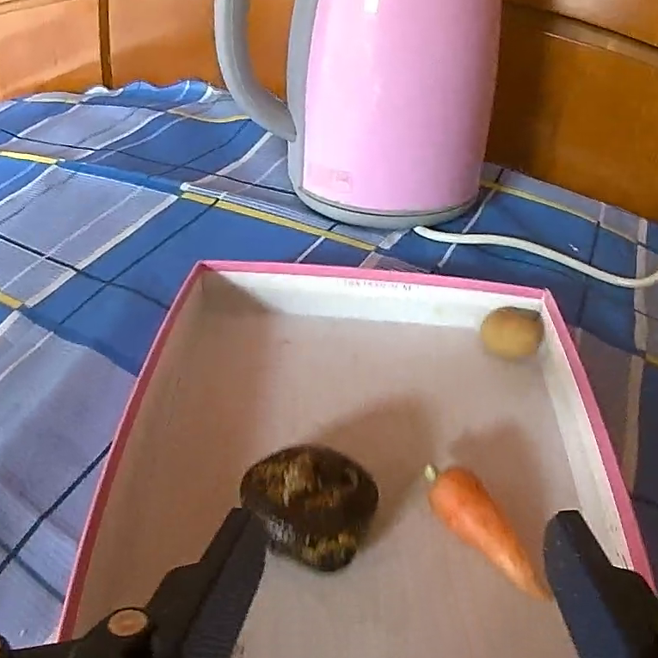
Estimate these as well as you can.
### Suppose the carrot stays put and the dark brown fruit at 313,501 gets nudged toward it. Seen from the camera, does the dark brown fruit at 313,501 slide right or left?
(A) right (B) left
A

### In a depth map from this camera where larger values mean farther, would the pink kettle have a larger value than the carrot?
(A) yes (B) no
A

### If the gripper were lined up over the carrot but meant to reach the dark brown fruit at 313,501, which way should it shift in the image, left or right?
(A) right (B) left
B

